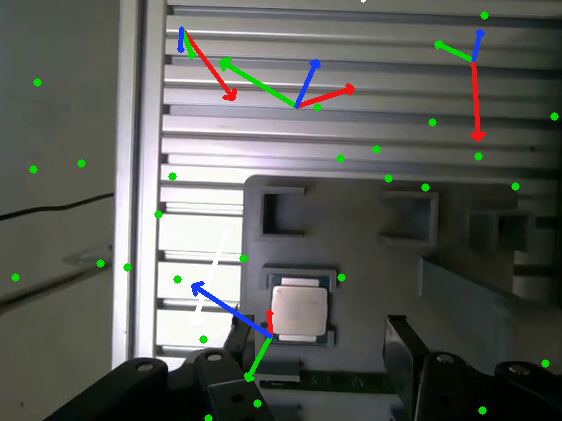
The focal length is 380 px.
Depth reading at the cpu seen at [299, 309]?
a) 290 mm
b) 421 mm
a
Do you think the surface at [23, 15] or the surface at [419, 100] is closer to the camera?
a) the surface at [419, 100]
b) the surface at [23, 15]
a
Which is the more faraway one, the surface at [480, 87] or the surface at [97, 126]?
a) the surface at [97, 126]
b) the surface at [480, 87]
a
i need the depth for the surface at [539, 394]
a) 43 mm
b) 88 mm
b
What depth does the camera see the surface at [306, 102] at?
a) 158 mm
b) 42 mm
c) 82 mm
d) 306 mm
d
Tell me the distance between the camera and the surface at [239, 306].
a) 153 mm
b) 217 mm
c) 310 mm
c
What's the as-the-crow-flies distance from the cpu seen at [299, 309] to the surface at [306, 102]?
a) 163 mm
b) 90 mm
a
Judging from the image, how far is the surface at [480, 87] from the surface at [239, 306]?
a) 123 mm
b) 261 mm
b
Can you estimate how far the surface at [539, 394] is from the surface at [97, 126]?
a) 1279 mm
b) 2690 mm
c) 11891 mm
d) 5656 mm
a
